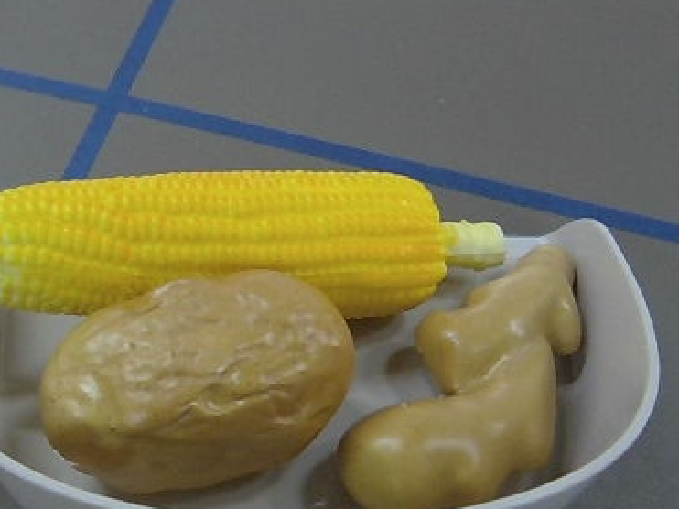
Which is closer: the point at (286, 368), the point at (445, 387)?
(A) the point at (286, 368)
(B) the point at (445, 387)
(A) the point at (286, 368)
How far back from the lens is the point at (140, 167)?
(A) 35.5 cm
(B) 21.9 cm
(A) 35.5 cm
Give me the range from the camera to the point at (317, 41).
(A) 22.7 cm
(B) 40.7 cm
(B) 40.7 cm
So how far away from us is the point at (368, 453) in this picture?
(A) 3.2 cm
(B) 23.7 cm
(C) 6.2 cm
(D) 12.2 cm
(B) 23.7 cm
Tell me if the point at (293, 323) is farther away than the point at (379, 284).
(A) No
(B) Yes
(A) No
